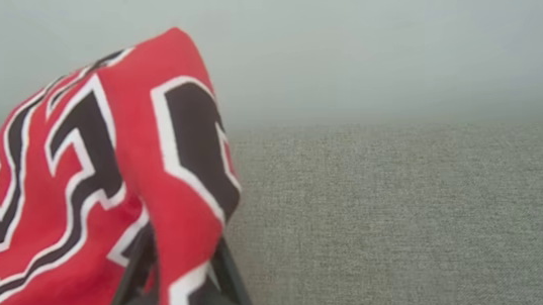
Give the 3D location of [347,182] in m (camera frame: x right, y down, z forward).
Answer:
(0.033, 0.013, 0.222)

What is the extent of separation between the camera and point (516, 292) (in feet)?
0.610

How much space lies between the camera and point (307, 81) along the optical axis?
1.357 ft

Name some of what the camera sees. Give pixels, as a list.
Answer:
- garment [77,220]

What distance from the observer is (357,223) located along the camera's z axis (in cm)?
20.4

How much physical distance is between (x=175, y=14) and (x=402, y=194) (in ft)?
0.766

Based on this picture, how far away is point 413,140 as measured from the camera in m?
0.248

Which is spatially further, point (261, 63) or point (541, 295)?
point (261, 63)

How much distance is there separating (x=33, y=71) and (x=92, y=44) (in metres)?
0.062

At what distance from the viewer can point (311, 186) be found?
0.219 metres

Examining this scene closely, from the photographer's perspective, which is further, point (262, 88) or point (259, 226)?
point (262, 88)

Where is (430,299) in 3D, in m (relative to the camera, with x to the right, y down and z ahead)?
(0.055, 0.052, 0.181)

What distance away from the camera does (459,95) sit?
1.391 ft

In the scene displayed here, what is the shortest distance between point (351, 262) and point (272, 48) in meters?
0.240

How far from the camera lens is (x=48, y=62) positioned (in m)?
0.397

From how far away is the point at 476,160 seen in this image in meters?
0.240

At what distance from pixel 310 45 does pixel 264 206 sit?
21.5 cm
